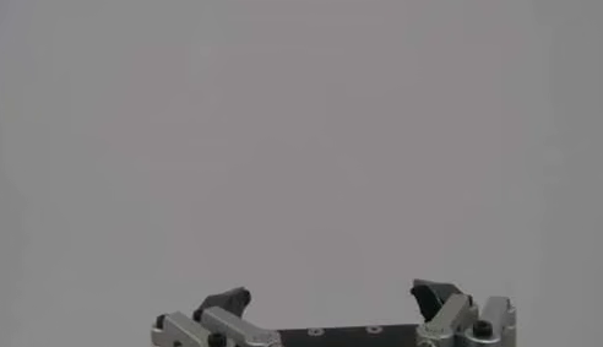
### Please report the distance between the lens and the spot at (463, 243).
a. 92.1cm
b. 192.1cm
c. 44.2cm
c.

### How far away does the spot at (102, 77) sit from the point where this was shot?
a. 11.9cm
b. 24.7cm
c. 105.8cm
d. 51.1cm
d.

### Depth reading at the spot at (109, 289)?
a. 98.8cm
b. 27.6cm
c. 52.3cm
c.

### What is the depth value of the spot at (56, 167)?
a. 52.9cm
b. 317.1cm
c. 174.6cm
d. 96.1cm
a.

